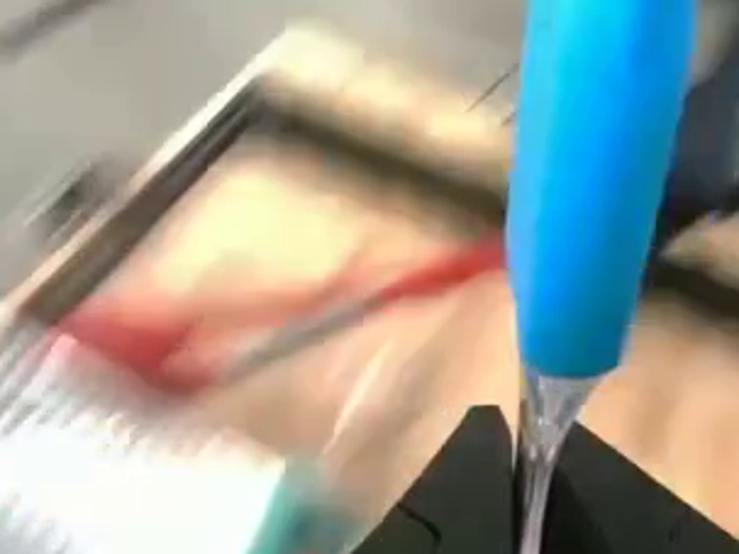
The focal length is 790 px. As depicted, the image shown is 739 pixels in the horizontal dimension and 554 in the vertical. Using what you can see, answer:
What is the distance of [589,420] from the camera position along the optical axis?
56.9 centimetres

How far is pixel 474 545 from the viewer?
66 mm

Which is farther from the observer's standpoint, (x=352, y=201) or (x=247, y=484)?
(x=352, y=201)

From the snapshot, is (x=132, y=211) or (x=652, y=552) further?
(x=132, y=211)

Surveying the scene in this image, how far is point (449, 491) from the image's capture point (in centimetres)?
7.8

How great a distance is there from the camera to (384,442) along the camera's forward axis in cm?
52.6

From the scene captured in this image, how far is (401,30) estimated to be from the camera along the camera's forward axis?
271.6cm

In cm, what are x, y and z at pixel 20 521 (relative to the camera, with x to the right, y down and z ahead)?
(-14.8, 10.4, 34.8)

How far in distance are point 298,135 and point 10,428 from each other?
41.2cm

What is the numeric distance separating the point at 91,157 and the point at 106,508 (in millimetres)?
1750

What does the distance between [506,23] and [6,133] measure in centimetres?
176.1

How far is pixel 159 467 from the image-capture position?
386mm

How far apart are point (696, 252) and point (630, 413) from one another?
0.663 ft

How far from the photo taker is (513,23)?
9.618 feet

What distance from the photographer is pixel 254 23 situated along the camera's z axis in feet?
8.400

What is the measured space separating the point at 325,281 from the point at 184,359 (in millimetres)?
173

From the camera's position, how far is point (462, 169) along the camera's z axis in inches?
29.00

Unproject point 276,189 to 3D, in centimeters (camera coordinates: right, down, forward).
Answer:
(-7.7, -7.4, 68.5)

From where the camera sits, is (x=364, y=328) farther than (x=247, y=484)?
Yes

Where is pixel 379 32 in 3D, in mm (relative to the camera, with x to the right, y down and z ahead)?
(39, -815, 2684)

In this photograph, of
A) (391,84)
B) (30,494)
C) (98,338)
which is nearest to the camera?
(30,494)

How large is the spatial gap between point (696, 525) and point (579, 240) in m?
0.029

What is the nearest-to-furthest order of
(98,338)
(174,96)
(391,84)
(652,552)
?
(652,552)
(98,338)
(391,84)
(174,96)
